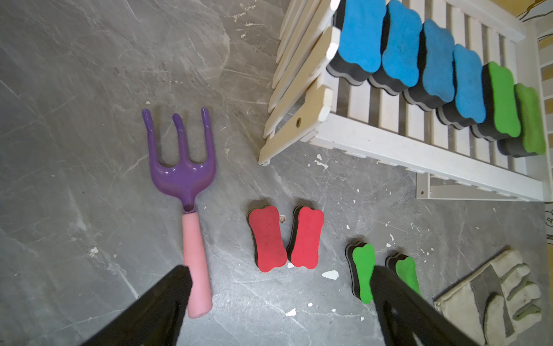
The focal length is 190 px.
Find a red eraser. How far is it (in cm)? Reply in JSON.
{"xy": [263, 219], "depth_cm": 23.9}
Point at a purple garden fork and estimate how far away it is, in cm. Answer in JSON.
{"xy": [181, 180], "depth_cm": 22.6}
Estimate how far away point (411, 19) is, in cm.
16.7
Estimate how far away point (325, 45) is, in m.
0.119
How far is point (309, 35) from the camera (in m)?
0.155
